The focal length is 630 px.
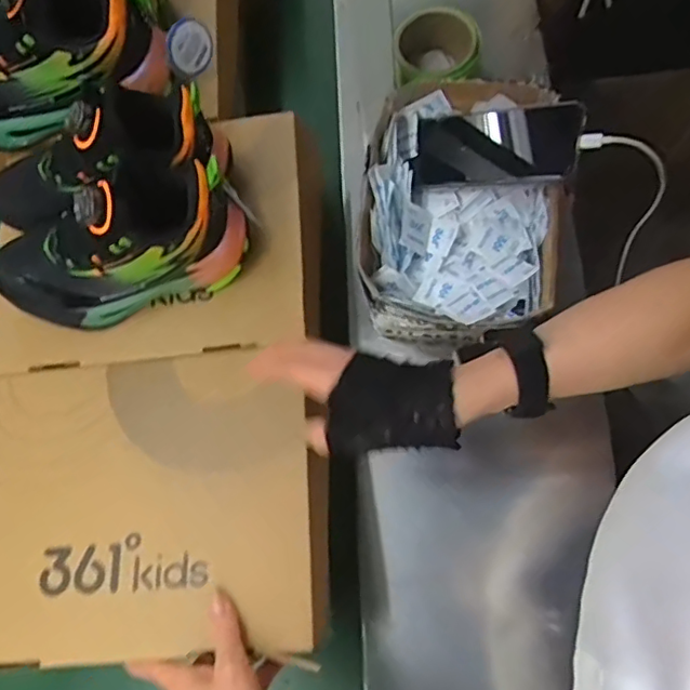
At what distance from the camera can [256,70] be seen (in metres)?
0.78

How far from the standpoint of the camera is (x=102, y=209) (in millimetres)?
474

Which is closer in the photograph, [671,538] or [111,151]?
[671,538]

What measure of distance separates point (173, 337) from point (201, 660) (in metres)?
0.26

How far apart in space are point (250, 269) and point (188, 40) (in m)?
0.23

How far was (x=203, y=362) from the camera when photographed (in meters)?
0.55

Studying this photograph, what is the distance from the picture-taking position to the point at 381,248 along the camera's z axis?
596 mm

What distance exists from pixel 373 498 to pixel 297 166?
32.2cm

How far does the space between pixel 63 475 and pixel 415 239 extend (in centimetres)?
37.3

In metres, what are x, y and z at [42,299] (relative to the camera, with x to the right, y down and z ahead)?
(-0.265, -0.040, 0.549)

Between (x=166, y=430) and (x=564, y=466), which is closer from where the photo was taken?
(x=166, y=430)

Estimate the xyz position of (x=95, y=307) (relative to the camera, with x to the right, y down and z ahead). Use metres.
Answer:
(-0.216, -0.032, 0.542)

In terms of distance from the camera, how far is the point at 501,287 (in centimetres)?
54.9

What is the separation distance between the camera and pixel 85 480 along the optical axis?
52.1 centimetres

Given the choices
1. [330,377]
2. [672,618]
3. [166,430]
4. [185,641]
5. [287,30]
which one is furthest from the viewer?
[287,30]

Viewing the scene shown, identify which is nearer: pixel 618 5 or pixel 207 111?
pixel 207 111

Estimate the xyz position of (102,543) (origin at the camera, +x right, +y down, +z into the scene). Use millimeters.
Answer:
(-193, 158, 498)

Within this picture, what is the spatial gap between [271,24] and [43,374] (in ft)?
1.68

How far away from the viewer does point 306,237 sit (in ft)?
1.91

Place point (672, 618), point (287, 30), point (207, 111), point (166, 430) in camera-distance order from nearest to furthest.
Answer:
point (672, 618) < point (166, 430) < point (207, 111) < point (287, 30)

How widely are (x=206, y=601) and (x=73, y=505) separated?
141 mm

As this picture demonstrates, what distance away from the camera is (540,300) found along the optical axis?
535 mm

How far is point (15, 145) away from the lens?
63.6cm
